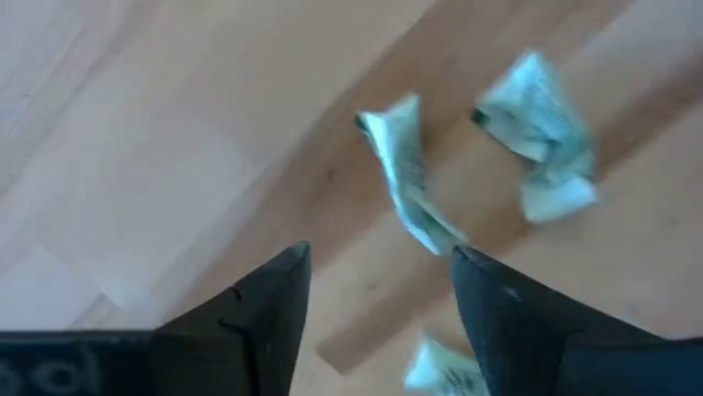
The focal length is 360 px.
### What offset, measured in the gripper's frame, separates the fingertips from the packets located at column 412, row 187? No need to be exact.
right: 1 centimetre / up: 2 centimetres / forward: 2 centimetres

